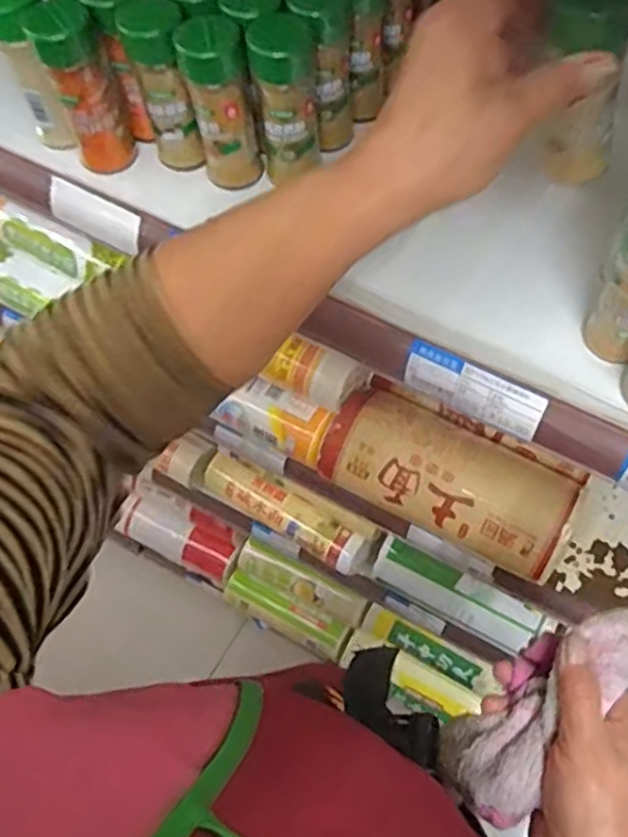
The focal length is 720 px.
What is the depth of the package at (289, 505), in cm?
98.2
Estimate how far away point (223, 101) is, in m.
0.470
